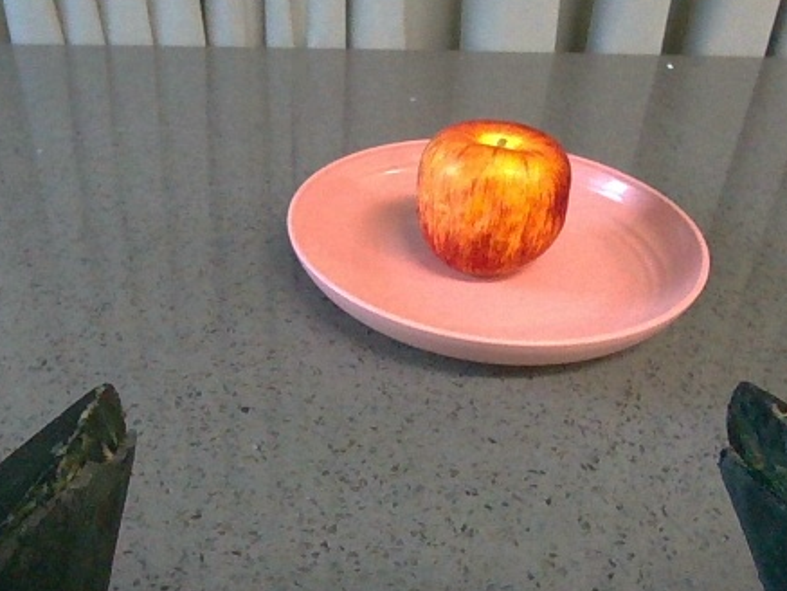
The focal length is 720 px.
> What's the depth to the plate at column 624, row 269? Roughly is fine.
approx. 34 cm
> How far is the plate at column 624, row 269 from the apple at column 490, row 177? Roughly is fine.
approx. 9 cm
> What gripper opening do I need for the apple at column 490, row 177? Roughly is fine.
approx. 7 cm
